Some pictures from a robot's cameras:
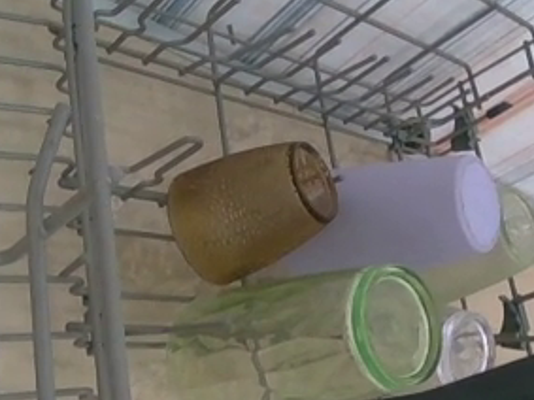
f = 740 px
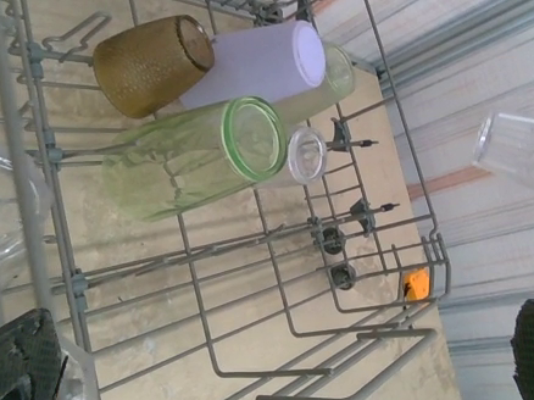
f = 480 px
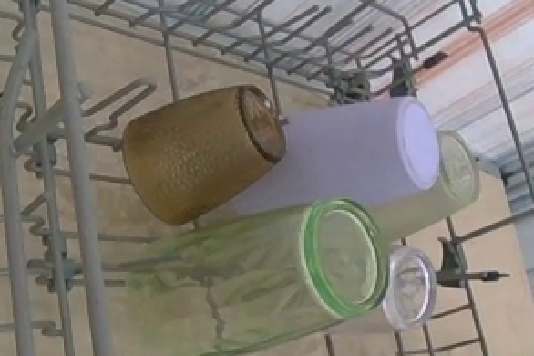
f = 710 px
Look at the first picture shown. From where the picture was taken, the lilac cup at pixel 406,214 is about 43.7 centimetres away.
